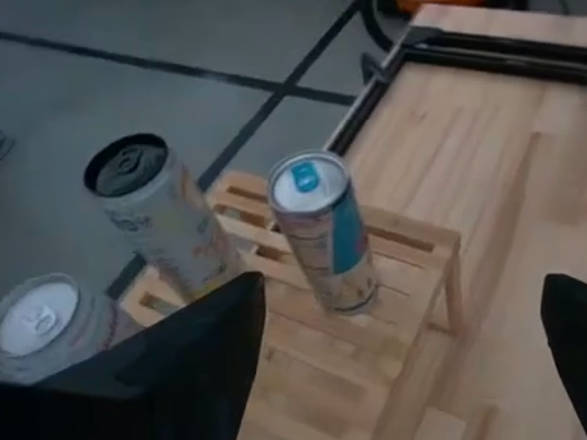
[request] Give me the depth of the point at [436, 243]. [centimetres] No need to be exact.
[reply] Around 40 cm.
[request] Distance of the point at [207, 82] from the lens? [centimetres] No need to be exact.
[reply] Around 258 cm.
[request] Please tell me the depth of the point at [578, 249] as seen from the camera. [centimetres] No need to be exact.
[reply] Around 53 cm.
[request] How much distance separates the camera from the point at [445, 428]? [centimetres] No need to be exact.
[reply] Around 47 cm.
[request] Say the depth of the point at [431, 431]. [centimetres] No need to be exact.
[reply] Around 47 cm.
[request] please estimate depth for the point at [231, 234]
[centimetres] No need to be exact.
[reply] Around 47 cm.
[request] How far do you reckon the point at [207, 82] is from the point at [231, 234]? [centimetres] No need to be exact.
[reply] Around 225 cm.
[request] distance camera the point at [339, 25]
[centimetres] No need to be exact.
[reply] Around 261 cm.
